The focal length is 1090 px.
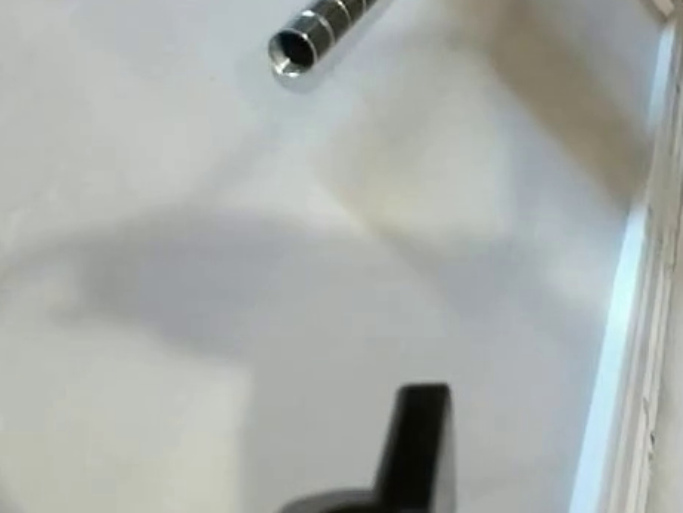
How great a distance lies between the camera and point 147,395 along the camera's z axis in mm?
407

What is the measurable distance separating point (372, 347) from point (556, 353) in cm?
19.9

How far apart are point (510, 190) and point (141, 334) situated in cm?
39.6

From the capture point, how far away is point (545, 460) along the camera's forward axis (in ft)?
1.957

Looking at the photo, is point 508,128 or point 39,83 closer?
point 39,83

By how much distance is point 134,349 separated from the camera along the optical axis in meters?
0.415

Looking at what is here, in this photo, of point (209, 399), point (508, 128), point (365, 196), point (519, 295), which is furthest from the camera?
point (508, 128)

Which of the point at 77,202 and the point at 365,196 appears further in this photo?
the point at 365,196

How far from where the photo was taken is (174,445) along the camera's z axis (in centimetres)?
40.2

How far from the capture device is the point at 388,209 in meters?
0.614

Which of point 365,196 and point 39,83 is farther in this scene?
point 365,196

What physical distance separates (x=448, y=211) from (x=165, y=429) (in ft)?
1.021

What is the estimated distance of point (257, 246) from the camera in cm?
50.4

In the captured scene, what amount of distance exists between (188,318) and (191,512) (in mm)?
87

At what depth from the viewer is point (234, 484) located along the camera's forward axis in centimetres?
41.0

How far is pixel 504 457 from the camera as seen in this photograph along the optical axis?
564 millimetres

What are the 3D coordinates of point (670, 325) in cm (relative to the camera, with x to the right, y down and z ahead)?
(27.0, 5.6, 86.8)

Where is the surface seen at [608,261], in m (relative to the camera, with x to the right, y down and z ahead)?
(0.211, 0.003, 0.844)

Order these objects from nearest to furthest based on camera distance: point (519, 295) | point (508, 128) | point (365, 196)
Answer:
1. point (365, 196)
2. point (519, 295)
3. point (508, 128)

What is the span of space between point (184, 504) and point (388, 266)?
22.7 cm

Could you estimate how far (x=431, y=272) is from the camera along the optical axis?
615mm

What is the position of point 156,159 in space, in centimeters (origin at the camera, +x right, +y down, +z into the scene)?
(-7.5, -4.0, 48.6)

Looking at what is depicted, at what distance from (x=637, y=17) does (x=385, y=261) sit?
2.836 ft
